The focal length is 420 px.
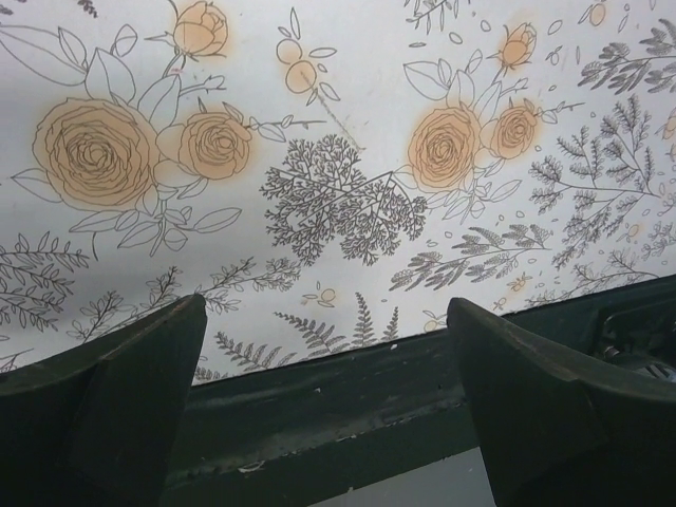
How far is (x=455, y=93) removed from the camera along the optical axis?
0.187 m

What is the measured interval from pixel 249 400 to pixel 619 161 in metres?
0.255

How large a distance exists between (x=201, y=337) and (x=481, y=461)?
28.5 centimetres

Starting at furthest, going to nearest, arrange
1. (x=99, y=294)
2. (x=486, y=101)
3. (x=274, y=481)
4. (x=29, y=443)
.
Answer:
(x=274, y=481)
(x=486, y=101)
(x=99, y=294)
(x=29, y=443)

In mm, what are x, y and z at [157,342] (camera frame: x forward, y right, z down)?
(110, -46, 23)

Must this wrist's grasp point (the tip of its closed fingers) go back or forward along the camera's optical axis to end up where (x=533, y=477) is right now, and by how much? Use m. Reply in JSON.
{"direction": "back", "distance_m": 0.060}

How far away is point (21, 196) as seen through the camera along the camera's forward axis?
144mm

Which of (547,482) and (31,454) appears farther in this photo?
(547,482)

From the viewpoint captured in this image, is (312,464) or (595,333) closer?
(312,464)

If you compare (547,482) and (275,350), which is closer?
(547,482)

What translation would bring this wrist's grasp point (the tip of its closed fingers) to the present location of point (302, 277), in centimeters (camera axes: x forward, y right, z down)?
(5.0, -1.2, -0.8)

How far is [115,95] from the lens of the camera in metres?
0.142

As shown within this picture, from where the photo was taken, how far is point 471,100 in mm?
192

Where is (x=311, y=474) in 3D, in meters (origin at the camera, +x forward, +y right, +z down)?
(0.263, -0.012, 0.139)

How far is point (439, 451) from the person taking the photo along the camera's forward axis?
0.304 metres

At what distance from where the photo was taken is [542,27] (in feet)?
0.619

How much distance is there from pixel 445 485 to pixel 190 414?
0.227 metres

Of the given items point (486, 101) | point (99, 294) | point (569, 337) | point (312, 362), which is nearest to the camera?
point (99, 294)

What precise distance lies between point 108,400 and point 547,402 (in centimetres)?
9.1

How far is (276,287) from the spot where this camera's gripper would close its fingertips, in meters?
0.053

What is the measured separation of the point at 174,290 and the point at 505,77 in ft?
0.590

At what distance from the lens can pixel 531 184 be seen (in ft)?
0.743

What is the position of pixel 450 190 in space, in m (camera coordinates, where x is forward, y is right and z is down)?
(0.209, 0.061, -0.034)

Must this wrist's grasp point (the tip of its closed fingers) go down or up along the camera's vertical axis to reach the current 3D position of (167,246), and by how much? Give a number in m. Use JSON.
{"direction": "up", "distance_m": 0.022}

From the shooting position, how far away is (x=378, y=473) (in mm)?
289

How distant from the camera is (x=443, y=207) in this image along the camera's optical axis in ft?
0.694

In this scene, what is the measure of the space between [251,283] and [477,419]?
4.37 inches
